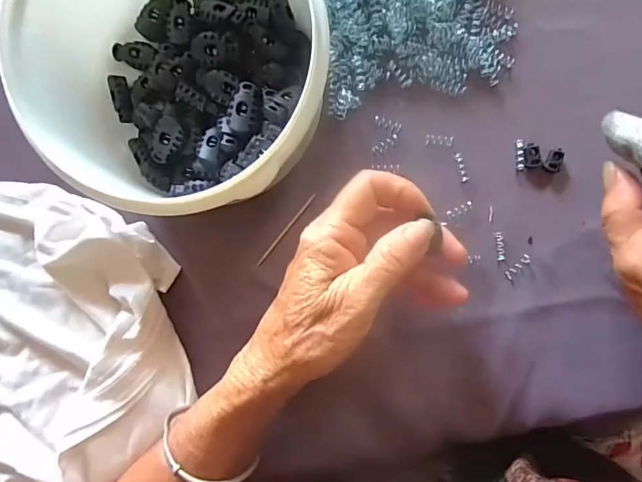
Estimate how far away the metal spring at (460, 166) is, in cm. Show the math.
Edge pixels: (457, 152), (465, 184)
True size ≈ 2.1 cm
Apparent size = sqrt((465 - 457)^2 + (184 - 152)^2) = 33 px
Focal length ≈ 440 px
Depth = focal length * true size / apparent size = 440 * 2.1 / 33 = 28.0 cm
